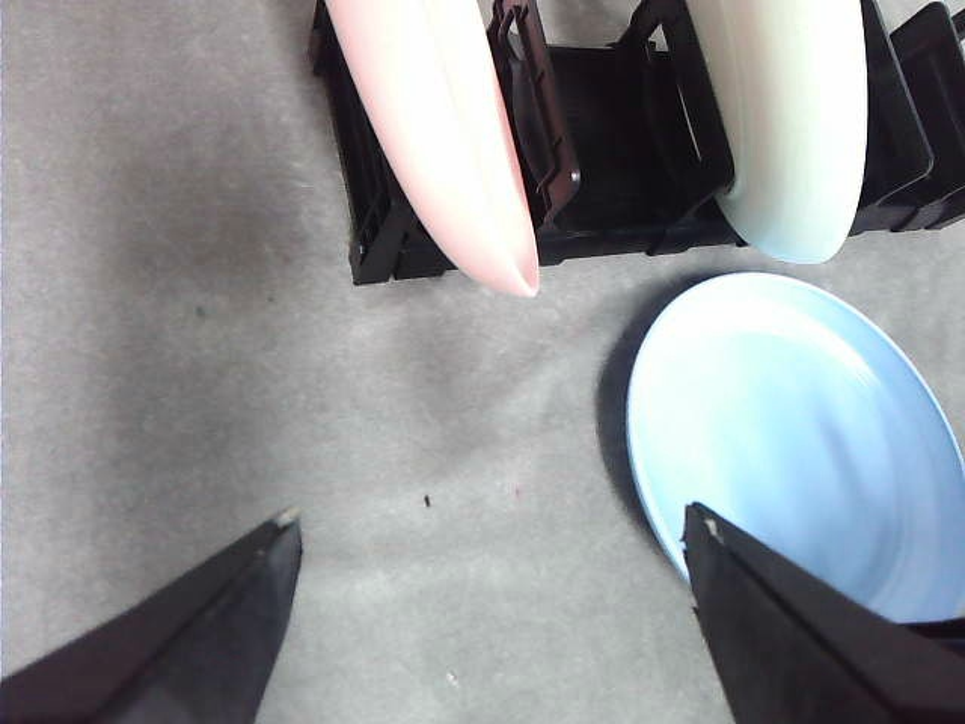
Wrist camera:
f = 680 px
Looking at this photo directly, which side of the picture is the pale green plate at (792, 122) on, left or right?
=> right
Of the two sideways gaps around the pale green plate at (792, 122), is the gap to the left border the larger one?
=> yes
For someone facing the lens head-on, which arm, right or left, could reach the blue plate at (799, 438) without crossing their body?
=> left
